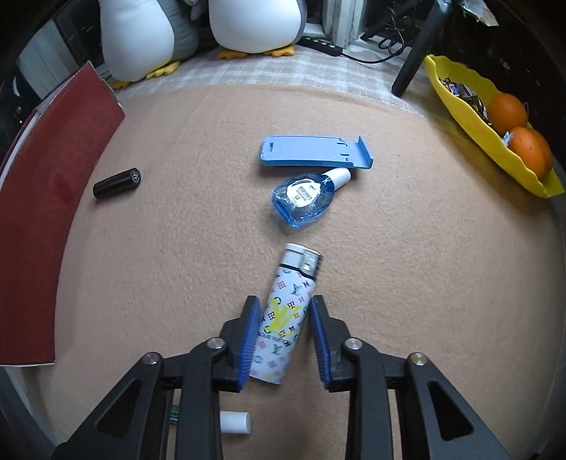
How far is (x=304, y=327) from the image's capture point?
123 mm

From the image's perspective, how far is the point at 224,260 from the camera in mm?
135

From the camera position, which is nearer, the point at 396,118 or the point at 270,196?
the point at 270,196

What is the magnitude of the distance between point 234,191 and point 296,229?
51 mm

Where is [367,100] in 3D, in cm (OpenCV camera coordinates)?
(8.5, -14.7, 17.5)

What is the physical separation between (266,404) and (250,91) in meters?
0.266

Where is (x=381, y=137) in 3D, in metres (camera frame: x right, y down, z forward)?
(0.085, -0.094, 0.160)

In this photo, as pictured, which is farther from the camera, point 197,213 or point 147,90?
point 147,90

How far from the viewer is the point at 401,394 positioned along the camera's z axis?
60mm

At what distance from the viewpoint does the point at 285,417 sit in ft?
0.349

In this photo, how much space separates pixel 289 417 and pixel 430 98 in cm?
35.7

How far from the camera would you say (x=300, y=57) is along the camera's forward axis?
0.204 meters

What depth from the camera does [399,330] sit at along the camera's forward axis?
11.9cm

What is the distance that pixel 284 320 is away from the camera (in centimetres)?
11.3

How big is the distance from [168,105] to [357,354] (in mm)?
274

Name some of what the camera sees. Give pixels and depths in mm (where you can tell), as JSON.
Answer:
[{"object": "small blue bottle", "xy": [304, 199], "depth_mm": 126}, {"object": "short black cylinder", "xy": [117, 183], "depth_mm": 142}, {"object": "flat light-blue phone stand", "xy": [314, 151], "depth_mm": 141}, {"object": "yellow tray", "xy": [470, 120]}, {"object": "tan bench", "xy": [406, 265], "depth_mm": 130}, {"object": "box", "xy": [46, 219]}]

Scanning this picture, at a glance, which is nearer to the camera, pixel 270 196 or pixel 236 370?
pixel 236 370

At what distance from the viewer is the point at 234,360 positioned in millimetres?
71
